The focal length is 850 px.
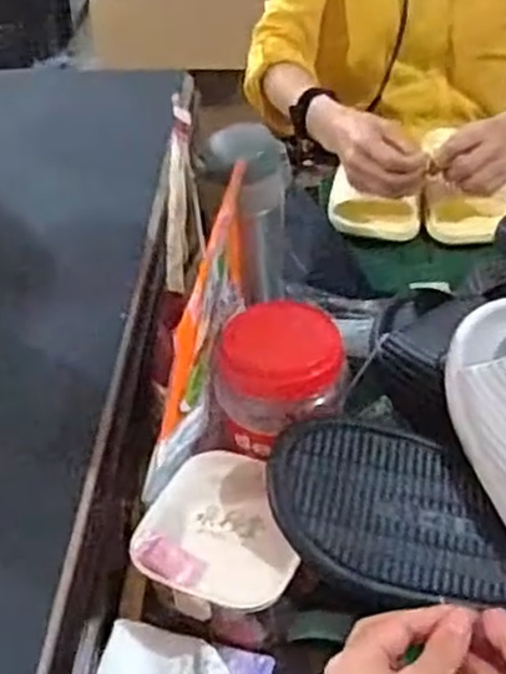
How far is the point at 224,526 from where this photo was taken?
0.554 metres

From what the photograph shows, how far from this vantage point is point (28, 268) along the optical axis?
693mm

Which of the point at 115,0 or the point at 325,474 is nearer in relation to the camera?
the point at 325,474

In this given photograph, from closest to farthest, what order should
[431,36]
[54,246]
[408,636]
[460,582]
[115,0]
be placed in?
[408,636], [460,582], [54,246], [431,36], [115,0]

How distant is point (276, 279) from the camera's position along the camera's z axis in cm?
69.5

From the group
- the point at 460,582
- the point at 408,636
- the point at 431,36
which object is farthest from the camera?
the point at 431,36

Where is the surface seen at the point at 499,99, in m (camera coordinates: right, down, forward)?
(0.327, -0.316, 1.115)

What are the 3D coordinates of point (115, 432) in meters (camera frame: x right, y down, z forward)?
(-0.098, 0.068, 0.601)

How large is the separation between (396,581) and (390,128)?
1.744 feet

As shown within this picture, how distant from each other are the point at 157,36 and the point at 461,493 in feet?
6.214

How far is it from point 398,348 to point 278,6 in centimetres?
61.9

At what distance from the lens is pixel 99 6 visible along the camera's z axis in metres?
2.082

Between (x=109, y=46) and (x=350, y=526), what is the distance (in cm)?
189.1

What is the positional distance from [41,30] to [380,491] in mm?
1053

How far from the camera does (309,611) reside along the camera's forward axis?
21.54 inches

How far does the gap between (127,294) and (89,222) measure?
12.9 centimetres

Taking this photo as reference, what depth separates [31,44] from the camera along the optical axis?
132.7 cm

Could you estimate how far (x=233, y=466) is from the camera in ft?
1.939

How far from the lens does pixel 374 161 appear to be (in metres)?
0.880

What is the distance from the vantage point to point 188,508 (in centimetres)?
56.8

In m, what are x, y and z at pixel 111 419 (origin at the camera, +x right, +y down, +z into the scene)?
(-0.099, 0.058, 0.595)

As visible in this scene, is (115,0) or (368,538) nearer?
(368,538)

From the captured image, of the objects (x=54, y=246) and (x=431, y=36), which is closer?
(x=54, y=246)
